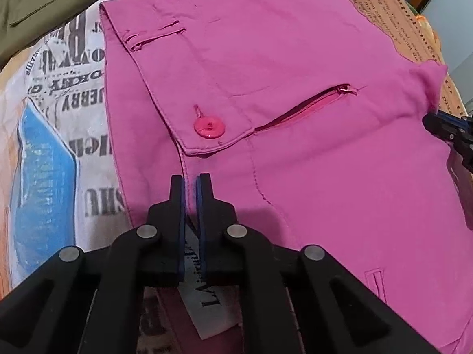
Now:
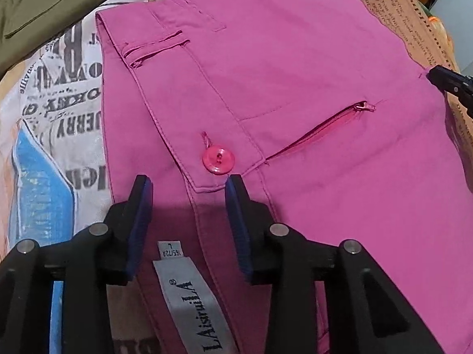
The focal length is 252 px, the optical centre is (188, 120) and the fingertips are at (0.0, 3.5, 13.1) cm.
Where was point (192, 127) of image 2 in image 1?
[185, 100]
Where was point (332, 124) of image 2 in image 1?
[317, 103]
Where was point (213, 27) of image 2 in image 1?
[207, 19]
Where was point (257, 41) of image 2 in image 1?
[247, 31]
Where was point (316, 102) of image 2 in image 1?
[301, 82]
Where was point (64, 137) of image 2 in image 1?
[69, 111]
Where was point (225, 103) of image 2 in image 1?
[216, 82]
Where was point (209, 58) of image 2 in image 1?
[203, 44]
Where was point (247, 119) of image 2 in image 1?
[237, 96]
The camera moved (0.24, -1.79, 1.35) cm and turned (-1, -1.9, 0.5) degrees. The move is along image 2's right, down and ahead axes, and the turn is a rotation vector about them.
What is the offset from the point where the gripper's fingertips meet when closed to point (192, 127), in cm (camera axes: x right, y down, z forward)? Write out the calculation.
Match in image 1: (185, 100)
Lens distortion: small
Corrected for the turn = (185, 100) rotated by (1, 1.9, -0.5) degrees = (193, 96)
Shift in y = 96 - 127 = -31 px
Pixels from centre = 96 - 120 = -24 px
Depth = (focal length * move down - pixels from centre * move ahead) / shift = (252 * (-1.79) - (-24) * 1.35) / (-31) = (-451.08 - (-32.4)) / (-31) = -418.68 / (-31) = 13.5 cm
Right of the camera = (x - centre x) * depth / focal length = (192 - 188) * 13.5 / 252 = 0.2 cm
Down from the camera = (y - centre y) * depth / focal length = (127 - 120) * 13.5 / 252 = 0.4 cm
From the fingertips = (right, down, depth) - fingertips = (0.2, 0.4, 13.5) - (0.0, 3.5, 13.1) = (0.2, -3.1, 0.4) cm
Between the fingers? no
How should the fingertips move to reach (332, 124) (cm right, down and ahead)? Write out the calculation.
Match in image 1: (317, 103)
Lens distortion: too large to triangulate
Estimated depth: about 13.6 cm
Right of the camera: about 8.8 cm
Down from the camera: about 0.3 cm
From the fingertips = (right, down, depth) - fingertips = (8.8, 0.3, 13.6) - (0.0, 3.5, 13.1) = (8.8, -3.2, 0.5) cm
Between the fingers? no
